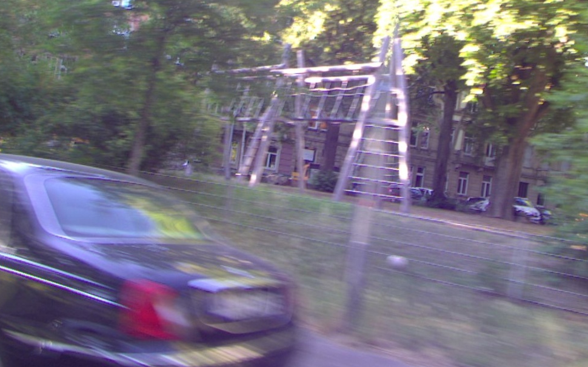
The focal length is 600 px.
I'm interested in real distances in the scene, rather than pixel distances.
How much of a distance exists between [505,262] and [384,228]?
2348mm

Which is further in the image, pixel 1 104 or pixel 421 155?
pixel 421 155

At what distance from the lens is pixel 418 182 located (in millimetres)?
56920

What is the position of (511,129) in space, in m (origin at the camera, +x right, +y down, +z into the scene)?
(8.44, -2.01, 22.54)

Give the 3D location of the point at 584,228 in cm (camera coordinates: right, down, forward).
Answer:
(387, 57, 768)

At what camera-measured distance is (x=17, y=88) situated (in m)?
14.4

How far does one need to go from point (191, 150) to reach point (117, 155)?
160 cm

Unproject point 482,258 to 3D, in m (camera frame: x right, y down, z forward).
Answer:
(2.96, 1.14, 9.18)

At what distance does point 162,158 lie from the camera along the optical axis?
1295 cm

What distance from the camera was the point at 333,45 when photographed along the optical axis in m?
22.8

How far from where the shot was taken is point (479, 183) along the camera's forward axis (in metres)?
57.2

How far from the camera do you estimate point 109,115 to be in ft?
41.1

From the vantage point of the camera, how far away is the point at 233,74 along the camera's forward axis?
8578 millimetres

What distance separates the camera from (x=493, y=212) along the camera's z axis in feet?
76.2

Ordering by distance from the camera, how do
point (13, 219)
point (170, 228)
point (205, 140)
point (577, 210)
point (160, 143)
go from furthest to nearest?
point (205, 140), point (160, 143), point (577, 210), point (170, 228), point (13, 219)

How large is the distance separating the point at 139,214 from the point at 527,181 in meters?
60.0

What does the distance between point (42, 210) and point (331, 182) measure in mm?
23476

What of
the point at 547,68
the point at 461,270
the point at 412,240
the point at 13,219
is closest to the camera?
the point at 13,219

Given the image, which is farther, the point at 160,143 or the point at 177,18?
the point at 160,143

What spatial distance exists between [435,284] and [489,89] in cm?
1646

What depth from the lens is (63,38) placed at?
9556 mm

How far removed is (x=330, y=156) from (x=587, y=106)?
19464 millimetres

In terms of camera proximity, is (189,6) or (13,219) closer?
(13,219)
